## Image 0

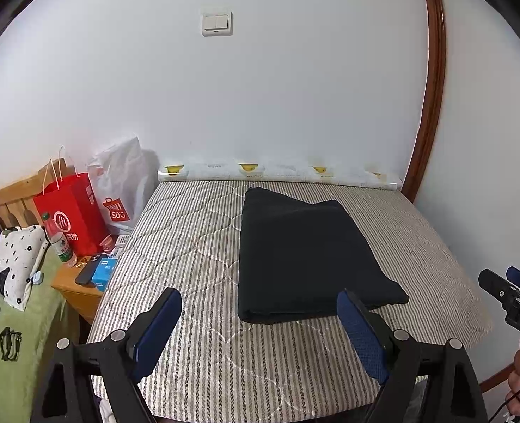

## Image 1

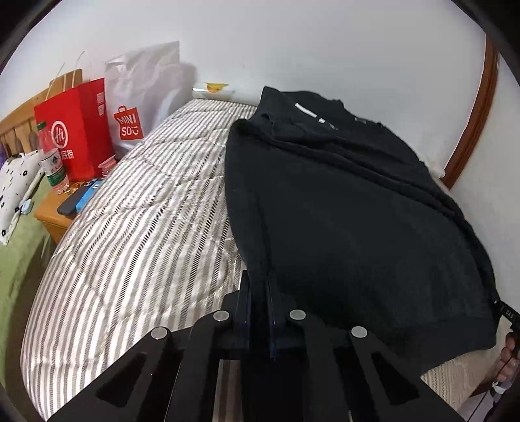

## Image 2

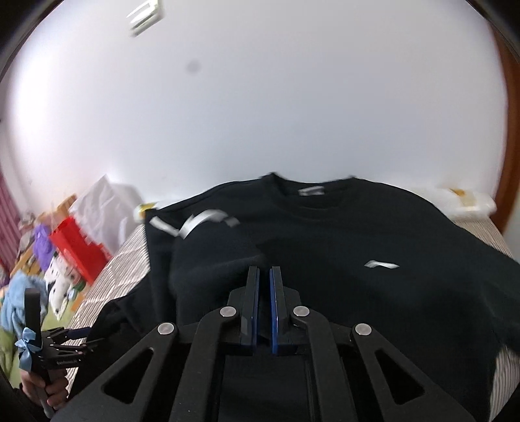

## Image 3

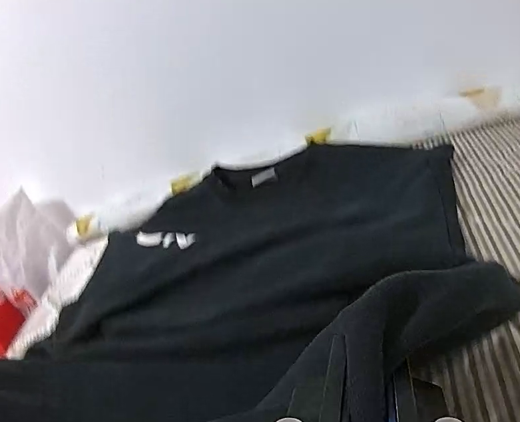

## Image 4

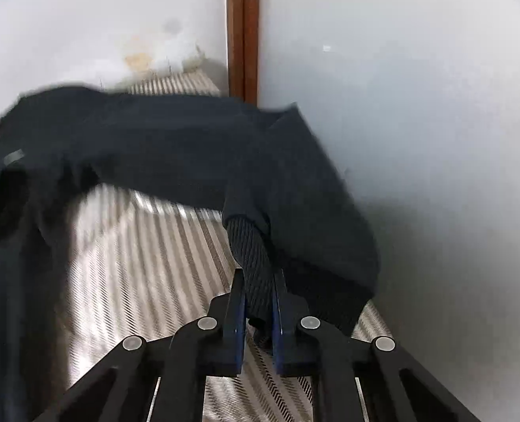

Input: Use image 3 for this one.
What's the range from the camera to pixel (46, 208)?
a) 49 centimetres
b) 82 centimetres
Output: b
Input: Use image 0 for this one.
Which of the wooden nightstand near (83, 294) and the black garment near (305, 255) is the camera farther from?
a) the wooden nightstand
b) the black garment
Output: a
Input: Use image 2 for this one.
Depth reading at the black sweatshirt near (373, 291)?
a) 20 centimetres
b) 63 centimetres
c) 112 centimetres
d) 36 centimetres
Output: a
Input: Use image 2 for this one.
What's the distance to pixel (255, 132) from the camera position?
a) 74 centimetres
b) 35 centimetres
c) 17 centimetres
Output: b
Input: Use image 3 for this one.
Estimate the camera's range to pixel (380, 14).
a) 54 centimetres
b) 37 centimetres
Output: a
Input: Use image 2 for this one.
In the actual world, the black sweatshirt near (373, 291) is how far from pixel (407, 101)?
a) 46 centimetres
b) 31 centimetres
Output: b
